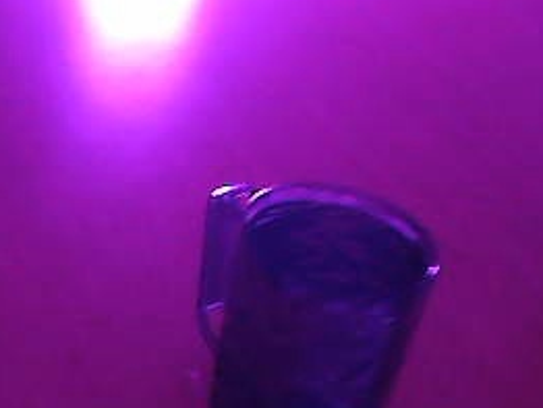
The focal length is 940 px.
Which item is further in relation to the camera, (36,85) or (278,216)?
(36,85)

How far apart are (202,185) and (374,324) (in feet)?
0.791

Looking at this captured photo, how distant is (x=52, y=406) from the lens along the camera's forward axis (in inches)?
15.05

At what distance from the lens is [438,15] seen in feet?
2.943

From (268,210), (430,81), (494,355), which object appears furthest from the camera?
(430,81)

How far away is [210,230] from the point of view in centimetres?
40.1

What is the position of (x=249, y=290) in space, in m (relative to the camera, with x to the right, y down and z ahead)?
(-0.008, 0.032, 0.344)

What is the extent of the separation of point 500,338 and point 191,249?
16.5 cm

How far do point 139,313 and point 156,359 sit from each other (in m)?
0.032

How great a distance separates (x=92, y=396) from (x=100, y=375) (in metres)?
0.013

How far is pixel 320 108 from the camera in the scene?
0.677 meters

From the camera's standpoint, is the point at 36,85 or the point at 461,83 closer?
the point at 36,85

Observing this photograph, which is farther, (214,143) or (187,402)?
(214,143)

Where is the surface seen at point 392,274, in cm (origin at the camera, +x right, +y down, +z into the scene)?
(4.8, 2.8, 37.8)

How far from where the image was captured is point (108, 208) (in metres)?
0.516

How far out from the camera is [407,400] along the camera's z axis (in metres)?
0.432

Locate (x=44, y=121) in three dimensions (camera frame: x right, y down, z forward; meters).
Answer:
(-0.143, -0.052, 0.583)

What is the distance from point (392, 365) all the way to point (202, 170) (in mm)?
244

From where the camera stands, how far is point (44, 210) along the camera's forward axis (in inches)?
19.74

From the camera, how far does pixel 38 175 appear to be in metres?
0.528

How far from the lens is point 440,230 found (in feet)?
1.855

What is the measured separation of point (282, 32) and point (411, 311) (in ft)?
1.597

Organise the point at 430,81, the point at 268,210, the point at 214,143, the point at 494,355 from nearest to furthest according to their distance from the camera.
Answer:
the point at 268,210 → the point at 494,355 → the point at 214,143 → the point at 430,81
